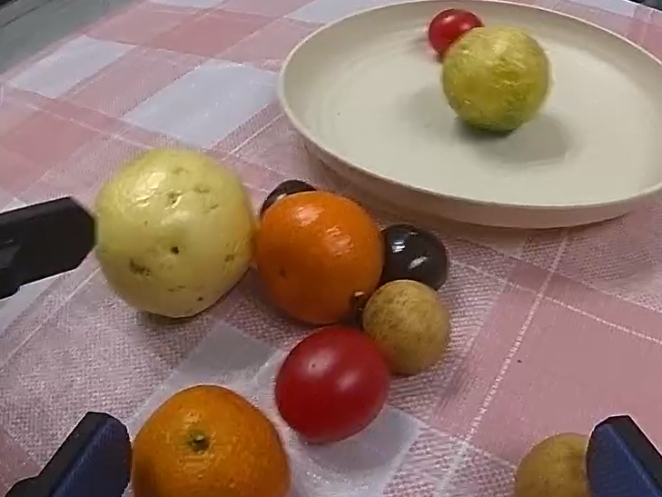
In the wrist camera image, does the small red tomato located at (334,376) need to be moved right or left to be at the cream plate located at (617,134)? right
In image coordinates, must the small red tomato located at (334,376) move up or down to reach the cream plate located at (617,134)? up
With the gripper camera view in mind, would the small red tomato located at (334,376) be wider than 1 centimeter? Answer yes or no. Yes.
